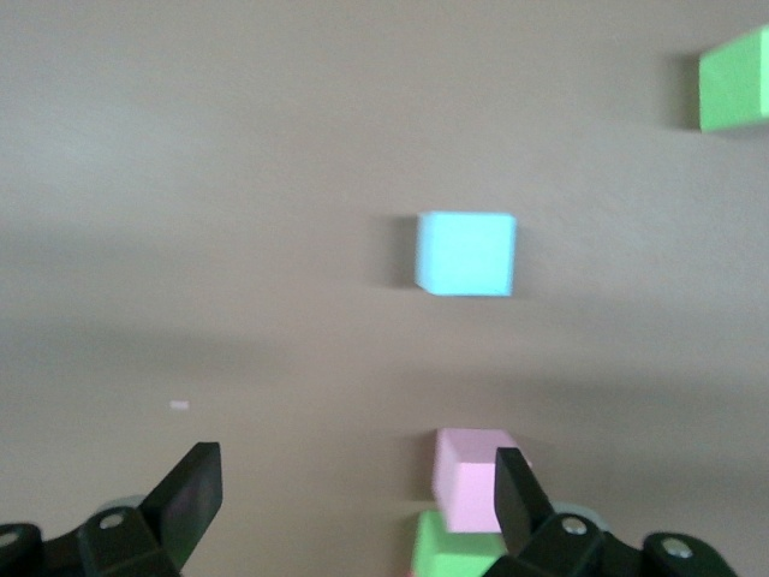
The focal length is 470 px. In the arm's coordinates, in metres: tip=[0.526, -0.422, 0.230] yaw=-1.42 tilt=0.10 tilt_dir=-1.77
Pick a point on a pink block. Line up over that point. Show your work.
Pink block: pixel (465, 451)
Going straight down, the gripper lands at: (349, 332)
Gap right in the picture: about 0.089 m
Gap up in the picture: about -0.090 m
Picture right, in the arm's axes = (cos(yaw), sin(yaw)) = (cos(-1.42), sin(-1.42)) = (0.150, -0.989)
Picture up, in the arm's axes = (-sin(yaw), cos(yaw)) = (0.989, 0.150)
Move = gap right * picture right + gap up * picture up = 0.089 * (0.150, -0.989) + (-0.090) * (0.989, 0.150) = (-0.076, -0.102) m
New position = tip + move = (0.526, -0.422) + (-0.076, -0.102) = (0.450, -0.524) m
Length of the move = sqrt((-0.076)^2 + (-0.102)^2) = 0.127 m
Lined up before the move (within 0.02 m)? 0.127 >= 0.02, so no
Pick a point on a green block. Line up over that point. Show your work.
Green block: pixel (735, 69)
Going straight down, the gripper lands at: (349, 332)
Gap right in the picture: about 0.310 m
Gap up in the picture: about 0.209 m
Picture right, in the arm's axes = (cos(yaw), sin(yaw)) = (cos(-1.42), sin(-1.42)) = (0.150, -0.989)
Picture up, in the arm's axes = (-sin(yaw), cos(yaw)) = (0.989, 0.150)
Move = gap right * picture right + gap up * picture up = 0.310 * (0.150, -0.989) + 0.209 * (0.989, 0.150) = (0.253, -0.275) m
New position = tip + move = (0.526, -0.422) + (0.253, -0.275) = (0.779, -0.697) m
Length of the move = sqrt(0.253^2 + (-0.275)^2) = 0.374 m
Lined up before the move (within 0.02 m)? 0.374 >= 0.02, so no
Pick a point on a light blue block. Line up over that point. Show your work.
Light blue block: pixel (465, 249)
Going straight down, the gripper lands at: (349, 332)
Gap right in the picture: about 0.084 m
Gap up in the picture: about 0.071 m
Picture right, in the arm's axes = (cos(yaw), sin(yaw)) = (cos(-1.42), sin(-1.42)) = (0.150, -0.989)
Picture up, in the arm's axes = (-sin(yaw), cos(yaw)) = (0.989, 0.150)
Move = gap right * picture right + gap up * picture up = 0.084 * (0.150, -0.989) + 0.071 * (0.989, 0.150) = (0.083, -0.072) m
New position = tip + move = (0.526, -0.422) + (0.083, -0.072) = (0.609, -0.494) m
Length of the move = sqrt(0.083^2 + (-0.072)^2) = 0.110 m
Lined up before the move (within 0.02 m)? 0.110 >= 0.02, so no
